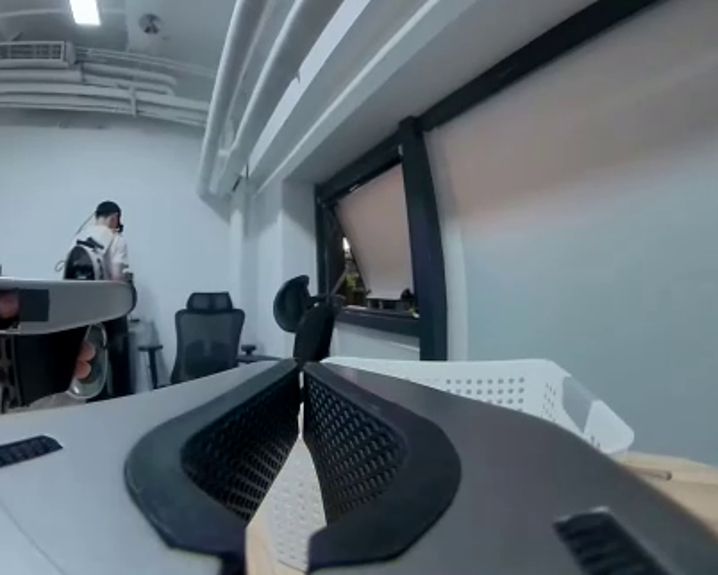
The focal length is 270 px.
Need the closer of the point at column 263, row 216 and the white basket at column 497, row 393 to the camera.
The white basket at column 497, row 393
